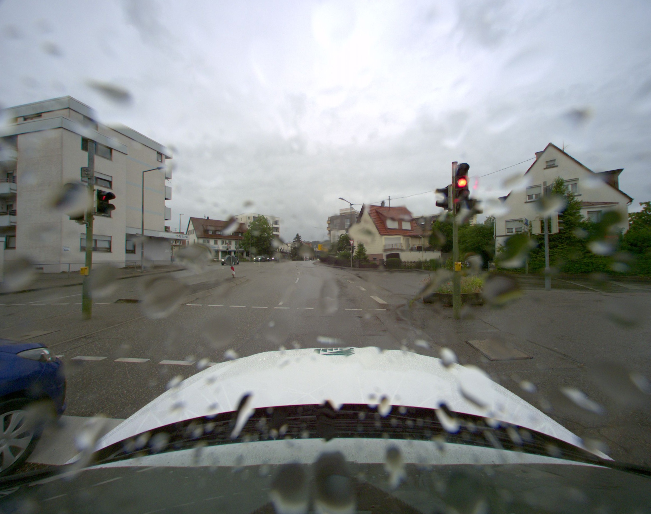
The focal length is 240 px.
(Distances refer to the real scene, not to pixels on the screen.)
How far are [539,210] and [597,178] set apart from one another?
402 centimetres

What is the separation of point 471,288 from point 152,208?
115 feet

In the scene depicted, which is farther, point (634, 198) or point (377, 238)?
point (377, 238)

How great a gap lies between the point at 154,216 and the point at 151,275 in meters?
15.9

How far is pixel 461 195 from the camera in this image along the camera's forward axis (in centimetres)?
530

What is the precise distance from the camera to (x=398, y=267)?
90.1 feet

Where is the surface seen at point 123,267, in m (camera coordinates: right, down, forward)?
(-20.71, 1.23, 24.44)

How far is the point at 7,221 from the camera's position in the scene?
20.6 m

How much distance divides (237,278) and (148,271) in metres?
11.9

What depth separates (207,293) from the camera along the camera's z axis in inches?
371

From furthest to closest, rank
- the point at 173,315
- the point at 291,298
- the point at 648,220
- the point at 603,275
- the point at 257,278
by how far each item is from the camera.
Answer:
1. the point at 648,220
2. the point at 603,275
3. the point at 257,278
4. the point at 291,298
5. the point at 173,315

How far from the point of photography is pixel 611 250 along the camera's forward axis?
17030mm

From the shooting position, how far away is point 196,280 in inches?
561

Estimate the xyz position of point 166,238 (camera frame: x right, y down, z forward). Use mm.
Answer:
(-21263, -2134, 31589)

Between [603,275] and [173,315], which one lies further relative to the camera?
[603,275]

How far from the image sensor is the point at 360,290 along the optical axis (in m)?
10.7

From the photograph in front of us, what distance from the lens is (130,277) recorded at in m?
16.4

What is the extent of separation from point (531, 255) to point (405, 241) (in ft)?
52.0

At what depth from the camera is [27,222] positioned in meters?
20.8

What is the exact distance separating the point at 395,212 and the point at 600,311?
32452mm

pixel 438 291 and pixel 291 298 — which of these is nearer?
pixel 438 291

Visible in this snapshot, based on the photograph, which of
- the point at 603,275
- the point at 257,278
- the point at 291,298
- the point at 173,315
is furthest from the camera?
the point at 603,275

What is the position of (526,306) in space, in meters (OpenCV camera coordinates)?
(5.02, 1.29, 6.23)
